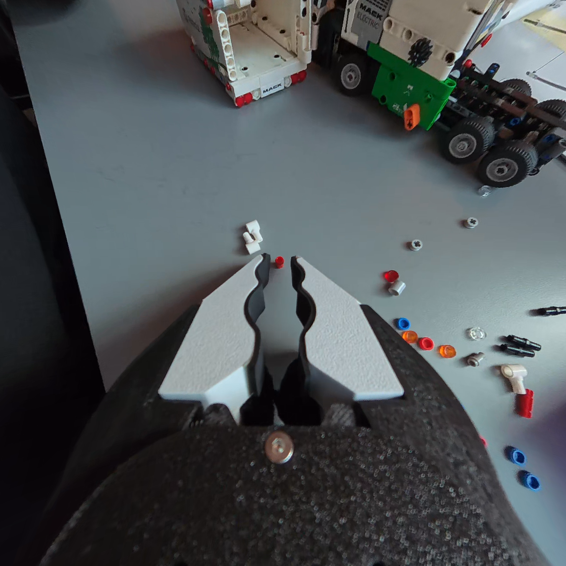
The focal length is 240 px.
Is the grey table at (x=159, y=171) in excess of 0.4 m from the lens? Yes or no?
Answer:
No.
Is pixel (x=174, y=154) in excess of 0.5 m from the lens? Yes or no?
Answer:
No.
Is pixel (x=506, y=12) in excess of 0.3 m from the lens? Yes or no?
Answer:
No.
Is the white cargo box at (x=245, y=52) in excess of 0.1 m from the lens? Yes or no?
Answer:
Yes.
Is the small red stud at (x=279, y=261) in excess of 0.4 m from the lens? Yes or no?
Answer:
No.
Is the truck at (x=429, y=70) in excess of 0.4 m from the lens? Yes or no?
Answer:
No.
